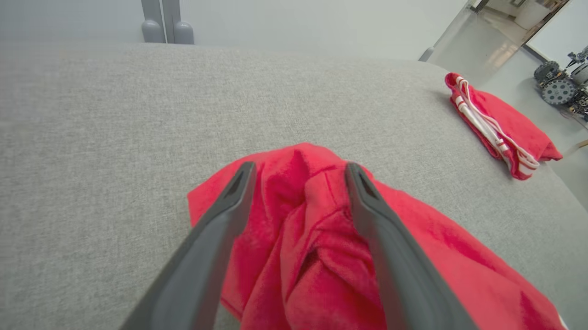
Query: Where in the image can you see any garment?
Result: (x=321, y=238)
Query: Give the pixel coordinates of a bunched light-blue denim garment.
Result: bunched light-blue denim garment not visible
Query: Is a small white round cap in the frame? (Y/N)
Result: N
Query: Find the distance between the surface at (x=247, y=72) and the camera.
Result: about 25.9 centimetres
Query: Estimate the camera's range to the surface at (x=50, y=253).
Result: about 11.4 centimetres
